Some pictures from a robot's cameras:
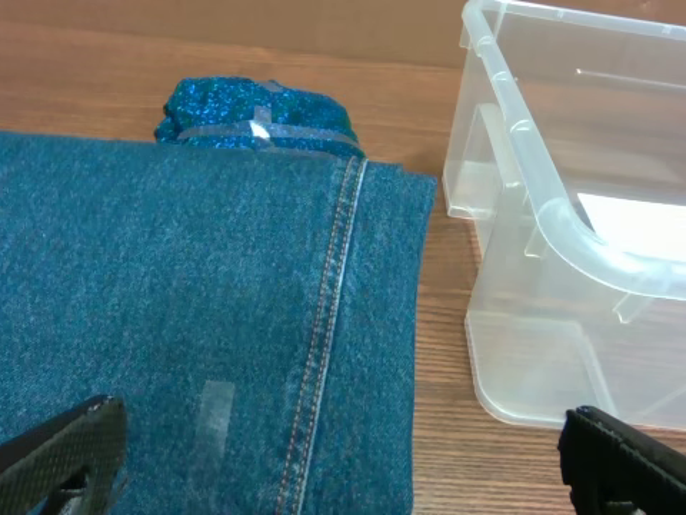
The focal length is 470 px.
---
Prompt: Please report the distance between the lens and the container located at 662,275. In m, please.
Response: 0.144

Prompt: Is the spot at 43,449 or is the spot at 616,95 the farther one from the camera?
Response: spot at 616,95

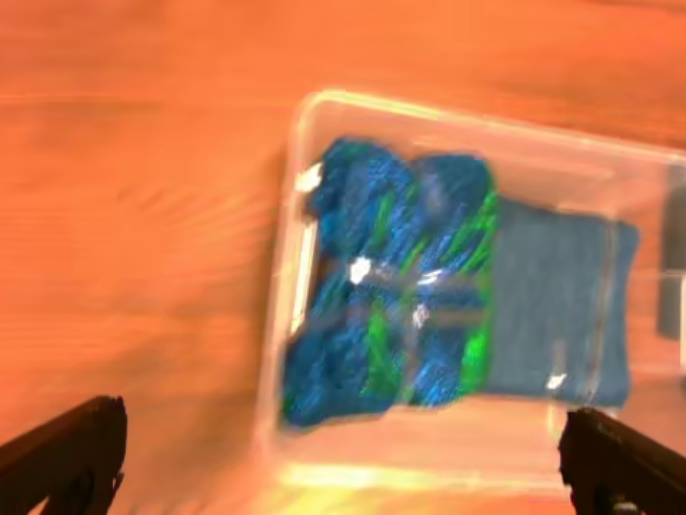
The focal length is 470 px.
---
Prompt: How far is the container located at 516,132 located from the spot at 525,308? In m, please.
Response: 0.161

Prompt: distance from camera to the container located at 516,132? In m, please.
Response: 0.370

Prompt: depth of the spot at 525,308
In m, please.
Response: 0.426

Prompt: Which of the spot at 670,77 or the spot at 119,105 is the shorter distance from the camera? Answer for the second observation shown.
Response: spot at 119,105

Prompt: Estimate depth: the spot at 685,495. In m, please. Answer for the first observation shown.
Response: 0.062

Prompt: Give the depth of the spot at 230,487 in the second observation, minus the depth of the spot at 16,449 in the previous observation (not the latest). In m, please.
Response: 0.360

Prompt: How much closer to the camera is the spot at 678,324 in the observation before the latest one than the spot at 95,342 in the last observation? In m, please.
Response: 0.252

